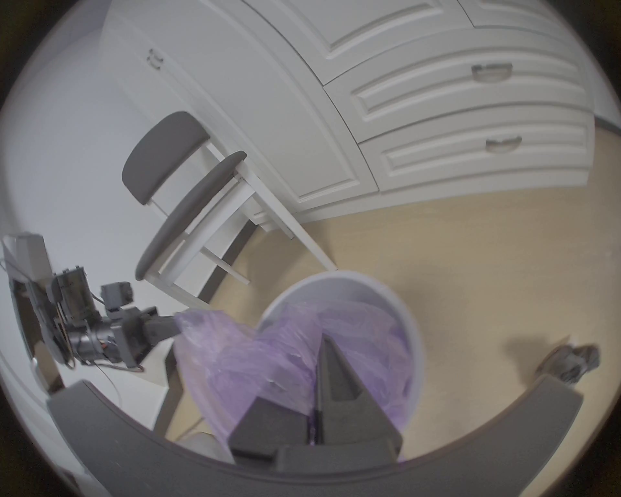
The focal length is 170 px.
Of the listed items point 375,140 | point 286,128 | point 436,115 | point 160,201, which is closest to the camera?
point 436,115

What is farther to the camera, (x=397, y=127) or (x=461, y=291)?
(x=397, y=127)

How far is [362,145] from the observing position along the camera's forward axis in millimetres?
425

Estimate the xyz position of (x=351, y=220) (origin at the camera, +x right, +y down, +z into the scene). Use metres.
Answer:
(0.167, -0.118, 0.665)

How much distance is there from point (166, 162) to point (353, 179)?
700 millimetres

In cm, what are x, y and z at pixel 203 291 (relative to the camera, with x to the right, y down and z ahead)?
(-70.8, 27.4, 97.9)

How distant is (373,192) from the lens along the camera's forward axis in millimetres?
554

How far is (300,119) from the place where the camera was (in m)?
0.42

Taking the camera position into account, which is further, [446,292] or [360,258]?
[360,258]

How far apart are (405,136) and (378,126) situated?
0.244 feet

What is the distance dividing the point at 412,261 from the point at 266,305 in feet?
1.78

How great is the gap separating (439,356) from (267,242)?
0.95 m

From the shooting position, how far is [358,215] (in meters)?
0.66

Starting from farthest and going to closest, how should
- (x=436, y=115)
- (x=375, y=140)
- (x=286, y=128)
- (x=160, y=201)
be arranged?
(x=160, y=201)
(x=286, y=128)
(x=375, y=140)
(x=436, y=115)

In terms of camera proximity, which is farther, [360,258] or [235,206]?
[360,258]

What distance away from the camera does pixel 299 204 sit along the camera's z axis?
2.432 feet

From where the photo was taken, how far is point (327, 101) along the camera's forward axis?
0.35 m

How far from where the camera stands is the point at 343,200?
2.117 feet

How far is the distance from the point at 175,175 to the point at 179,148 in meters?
0.44

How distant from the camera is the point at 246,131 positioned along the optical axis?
0.51m

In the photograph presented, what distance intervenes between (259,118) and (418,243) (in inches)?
24.64

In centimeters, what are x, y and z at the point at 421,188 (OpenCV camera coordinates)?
(35.5, -19.5, 45.7)

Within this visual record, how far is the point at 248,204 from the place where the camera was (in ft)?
2.96
